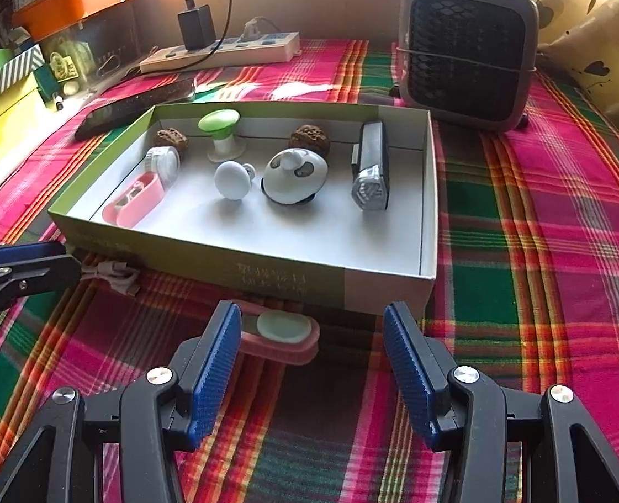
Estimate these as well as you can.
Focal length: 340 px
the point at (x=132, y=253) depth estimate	18 cm
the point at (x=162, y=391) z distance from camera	7 cm
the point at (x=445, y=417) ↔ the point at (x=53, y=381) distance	20 cm
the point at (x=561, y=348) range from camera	13 cm
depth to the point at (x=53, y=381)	14 cm
